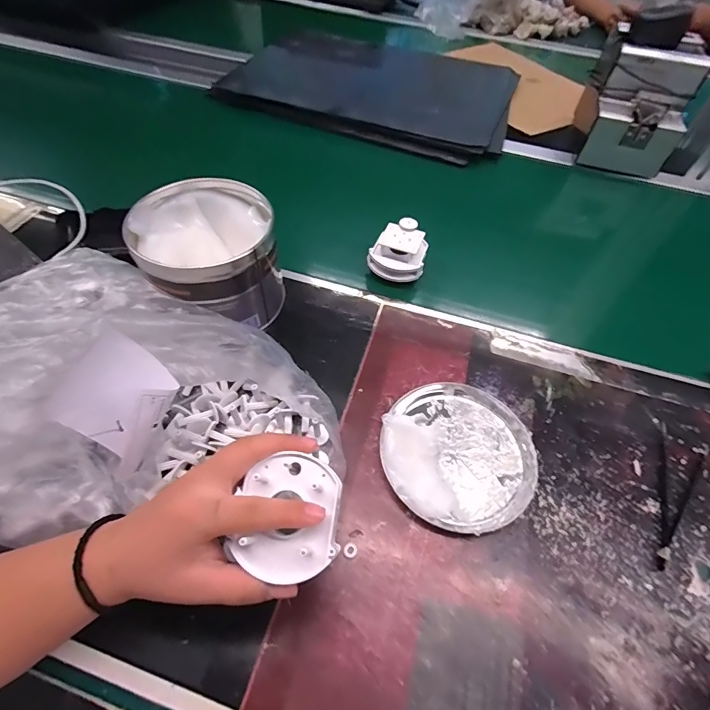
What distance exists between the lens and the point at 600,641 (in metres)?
0.28

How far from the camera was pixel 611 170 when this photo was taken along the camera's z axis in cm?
64.7

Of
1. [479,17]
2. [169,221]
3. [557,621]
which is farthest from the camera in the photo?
[479,17]

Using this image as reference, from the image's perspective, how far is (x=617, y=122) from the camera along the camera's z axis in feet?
1.97

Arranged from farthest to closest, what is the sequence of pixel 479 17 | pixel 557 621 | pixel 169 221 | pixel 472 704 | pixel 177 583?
pixel 479 17, pixel 169 221, pixel 557 621, pixel 472 704, pixel 177 583

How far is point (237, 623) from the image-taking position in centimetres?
27.4

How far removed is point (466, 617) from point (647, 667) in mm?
121

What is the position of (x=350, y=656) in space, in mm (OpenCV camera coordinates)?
(-3, 199, 267)

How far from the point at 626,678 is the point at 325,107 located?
2.620ft

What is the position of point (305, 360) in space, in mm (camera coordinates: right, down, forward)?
(-50, 6, 405)

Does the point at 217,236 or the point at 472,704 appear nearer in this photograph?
the point at 472,704

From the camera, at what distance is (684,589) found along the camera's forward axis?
11.78 inches

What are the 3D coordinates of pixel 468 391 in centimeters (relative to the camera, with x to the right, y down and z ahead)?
(10.7, 3.5, 38.4)

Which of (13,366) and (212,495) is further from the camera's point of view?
(13,366)

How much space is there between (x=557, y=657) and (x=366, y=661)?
0.13 m

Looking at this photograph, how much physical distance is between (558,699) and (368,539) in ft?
0.50

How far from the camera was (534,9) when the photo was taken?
1029 mm

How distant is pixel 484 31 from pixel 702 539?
3.968 ft

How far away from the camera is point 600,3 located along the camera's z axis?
1059 mm

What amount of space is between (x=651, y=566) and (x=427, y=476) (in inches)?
7.12

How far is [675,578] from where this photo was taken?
0.30 meters

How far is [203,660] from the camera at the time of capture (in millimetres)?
262

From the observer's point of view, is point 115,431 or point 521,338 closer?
point 115,431
